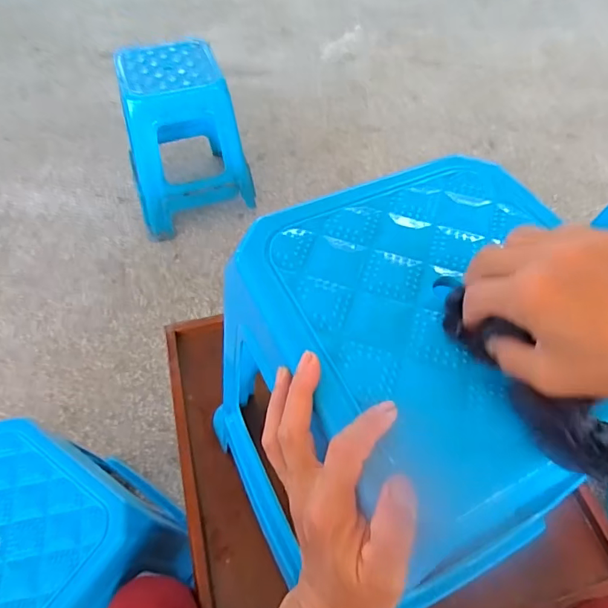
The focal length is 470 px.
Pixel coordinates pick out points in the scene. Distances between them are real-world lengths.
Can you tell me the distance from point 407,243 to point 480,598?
0.54 meters

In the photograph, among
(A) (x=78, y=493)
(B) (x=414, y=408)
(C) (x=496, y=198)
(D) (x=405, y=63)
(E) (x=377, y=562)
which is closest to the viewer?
(E) (x=377, y=562)

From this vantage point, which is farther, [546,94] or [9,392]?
[546,94]

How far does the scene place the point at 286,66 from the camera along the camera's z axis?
2.41m

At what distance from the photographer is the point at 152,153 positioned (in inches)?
54.62

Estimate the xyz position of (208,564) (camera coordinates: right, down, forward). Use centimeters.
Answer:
(-12.9, 35.0, 62.9)

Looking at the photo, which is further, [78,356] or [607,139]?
[607,139]

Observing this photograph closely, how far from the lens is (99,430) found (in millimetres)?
1182

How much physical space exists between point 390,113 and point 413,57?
56.7 centimetres

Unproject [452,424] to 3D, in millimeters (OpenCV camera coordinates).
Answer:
(93, 75, 293)

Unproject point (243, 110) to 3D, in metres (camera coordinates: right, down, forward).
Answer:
(-0.260, -0.828, 2.003)

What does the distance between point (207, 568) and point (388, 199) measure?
53.5 centimetres

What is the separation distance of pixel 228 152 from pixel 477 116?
3.842ft

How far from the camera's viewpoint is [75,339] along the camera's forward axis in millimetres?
1366

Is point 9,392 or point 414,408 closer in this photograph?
point 414,408

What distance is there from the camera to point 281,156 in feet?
6.18

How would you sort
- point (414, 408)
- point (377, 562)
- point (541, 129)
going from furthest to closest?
point (541, 129), point (414, 408), point (377, 562)

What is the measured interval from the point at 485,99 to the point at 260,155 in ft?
3.42

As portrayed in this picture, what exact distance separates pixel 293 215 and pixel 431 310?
0.14 meters

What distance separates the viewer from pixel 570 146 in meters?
2.00

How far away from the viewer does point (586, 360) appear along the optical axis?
0.752 feet

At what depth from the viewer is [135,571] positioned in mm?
657

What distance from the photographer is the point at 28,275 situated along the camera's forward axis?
151.7 centimetres
